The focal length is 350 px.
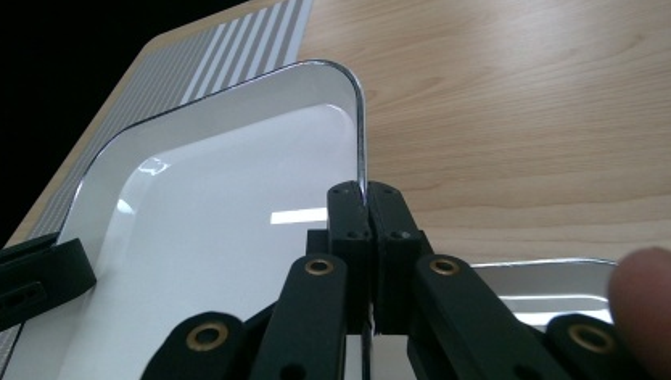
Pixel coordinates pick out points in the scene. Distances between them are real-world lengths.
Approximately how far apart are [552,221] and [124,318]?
8.07 inches

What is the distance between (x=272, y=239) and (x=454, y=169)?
0.13 m

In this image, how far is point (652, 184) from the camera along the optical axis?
0.544 feet

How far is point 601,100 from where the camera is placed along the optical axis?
19.9 cm

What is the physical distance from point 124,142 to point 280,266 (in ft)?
0.39

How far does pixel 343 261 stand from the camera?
0.07m

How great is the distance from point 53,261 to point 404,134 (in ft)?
0.67

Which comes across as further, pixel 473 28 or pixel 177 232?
pixel 473 28

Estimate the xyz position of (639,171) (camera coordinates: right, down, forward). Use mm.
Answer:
(149, -9, 171)

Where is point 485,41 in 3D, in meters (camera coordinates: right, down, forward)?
(0.113, -0.112, 0.262)

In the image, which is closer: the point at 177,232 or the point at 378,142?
the point at 177,232

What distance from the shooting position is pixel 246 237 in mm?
138

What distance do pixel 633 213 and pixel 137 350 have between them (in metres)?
0.23

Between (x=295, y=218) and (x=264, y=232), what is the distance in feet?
0.05

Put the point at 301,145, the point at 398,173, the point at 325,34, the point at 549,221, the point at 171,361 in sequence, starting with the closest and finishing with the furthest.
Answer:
the point at 171,361
the point at 301,145
the point at 549,221
the point at 398,173
the point at 325,34

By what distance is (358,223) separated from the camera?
0.08m

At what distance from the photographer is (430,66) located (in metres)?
0.27

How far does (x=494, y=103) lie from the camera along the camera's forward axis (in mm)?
227

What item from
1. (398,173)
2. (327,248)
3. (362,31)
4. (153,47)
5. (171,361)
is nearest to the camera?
(171,361)

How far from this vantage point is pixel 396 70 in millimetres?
284

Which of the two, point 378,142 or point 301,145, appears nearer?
point 301,145

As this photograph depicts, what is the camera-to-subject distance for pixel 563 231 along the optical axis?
0.557ft

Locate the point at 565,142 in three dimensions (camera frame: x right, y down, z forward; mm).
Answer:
(128, -26, 194)
